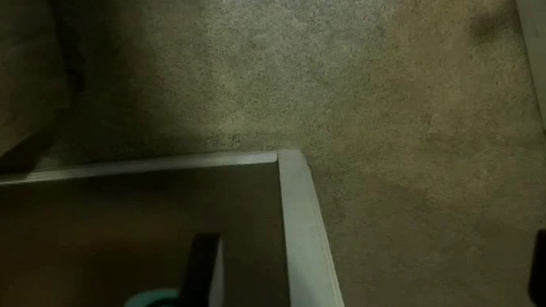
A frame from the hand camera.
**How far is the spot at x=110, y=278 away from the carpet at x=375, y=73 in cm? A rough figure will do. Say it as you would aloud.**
seventy-eight centimetres

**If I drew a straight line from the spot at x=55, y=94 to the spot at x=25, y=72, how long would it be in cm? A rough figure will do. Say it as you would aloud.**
fourteen centimetres

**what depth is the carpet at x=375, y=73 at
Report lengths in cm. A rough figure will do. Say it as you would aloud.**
one hundred thirty-three centimetres

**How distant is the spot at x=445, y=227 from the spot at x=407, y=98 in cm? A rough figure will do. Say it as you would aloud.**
thirty-five centimetres

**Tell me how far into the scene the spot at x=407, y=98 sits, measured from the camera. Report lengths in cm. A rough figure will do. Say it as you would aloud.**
one hundred thirty-four centimetres

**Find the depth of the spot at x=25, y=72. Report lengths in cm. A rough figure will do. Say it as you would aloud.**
one hundred five centimetres

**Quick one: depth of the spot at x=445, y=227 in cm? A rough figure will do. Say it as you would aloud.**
one hundred forty-four centimetres

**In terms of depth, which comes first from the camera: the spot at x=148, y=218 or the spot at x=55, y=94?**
the spot at x=148, y=218

